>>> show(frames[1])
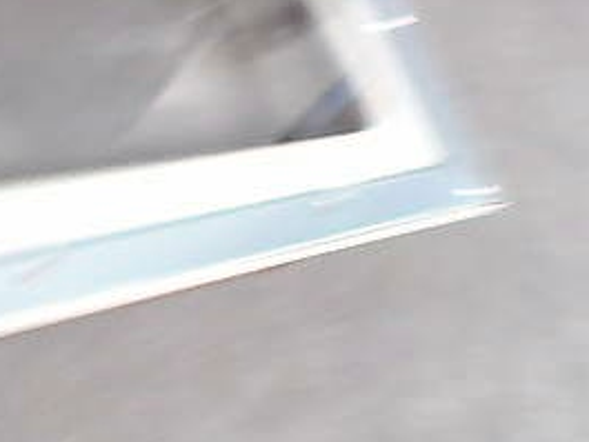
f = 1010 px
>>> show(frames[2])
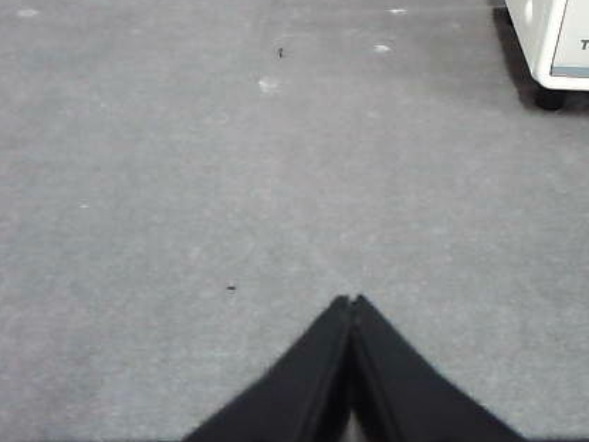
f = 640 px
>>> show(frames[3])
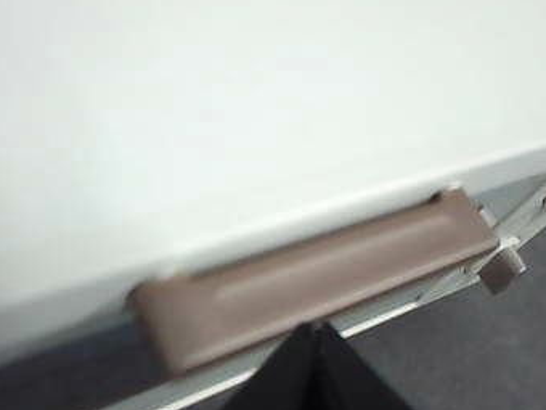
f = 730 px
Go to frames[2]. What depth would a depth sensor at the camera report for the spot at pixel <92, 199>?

roughly 13.1 inches

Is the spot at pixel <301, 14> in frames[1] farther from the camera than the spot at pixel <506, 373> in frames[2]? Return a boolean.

true

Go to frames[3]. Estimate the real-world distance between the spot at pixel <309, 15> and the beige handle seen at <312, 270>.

roughly 4.3 inches

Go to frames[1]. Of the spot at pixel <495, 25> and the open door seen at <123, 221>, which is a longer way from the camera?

the spot at pixel <495, 25>

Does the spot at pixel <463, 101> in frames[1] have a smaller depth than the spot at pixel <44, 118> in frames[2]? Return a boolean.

false

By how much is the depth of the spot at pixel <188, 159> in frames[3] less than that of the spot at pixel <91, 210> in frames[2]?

4.0 inches

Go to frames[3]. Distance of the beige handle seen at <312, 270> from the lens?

roughly 9.0 inches

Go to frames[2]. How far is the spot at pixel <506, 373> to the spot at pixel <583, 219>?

roughly 4.3 inches

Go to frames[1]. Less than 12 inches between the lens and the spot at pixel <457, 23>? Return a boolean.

false

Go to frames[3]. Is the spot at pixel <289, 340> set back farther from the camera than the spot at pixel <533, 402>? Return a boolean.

false

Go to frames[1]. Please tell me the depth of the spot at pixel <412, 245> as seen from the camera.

roughly 17.2 inches

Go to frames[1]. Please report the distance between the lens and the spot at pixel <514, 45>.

roughly 21.2 inches

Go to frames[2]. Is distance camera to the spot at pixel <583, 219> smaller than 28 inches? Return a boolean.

true

